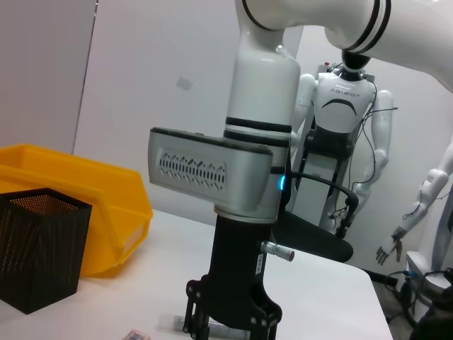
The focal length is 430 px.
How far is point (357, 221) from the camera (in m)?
2.88
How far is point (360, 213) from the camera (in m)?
2.86
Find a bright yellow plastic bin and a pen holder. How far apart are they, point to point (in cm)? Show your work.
Bright yellow plastic bin: pixel (114, 189), depth ≈ 65.2 cm
Pen holder: pixel (44, 222), depth ≈ 43.3 cm
Difference in the image plane ≈ 2.8 cm
Depth difference = 65.2 - 43.3 = 21.9 cm
Total distance = √(difference in the image plane² + depth difference²) = √(2.8² + 21.9²) = 22.1 cm
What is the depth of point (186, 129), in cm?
88.6
